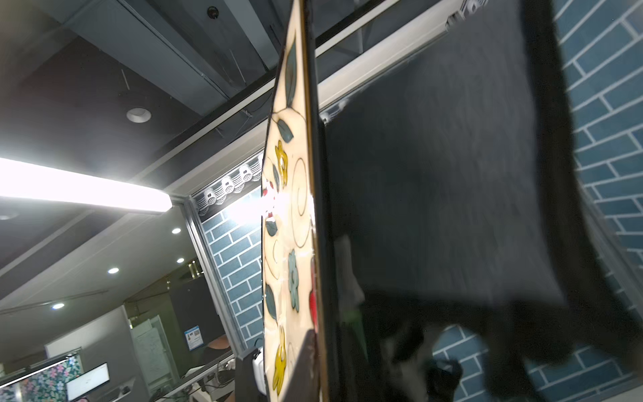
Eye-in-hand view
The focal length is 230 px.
How far does the point at (121, 99) lie from the point of view of this shot (centimetres)? Tell me briefly.
Depth: 178.8 cm.
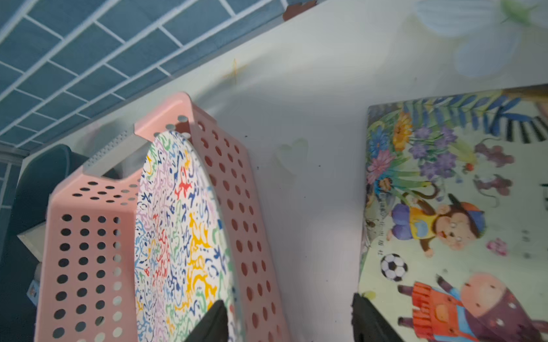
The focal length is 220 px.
How far does the picture book @ (476, 217) lie from the point of view of this shot (centimetres)? Tell me briefly.
Depth: 13.4 cm.
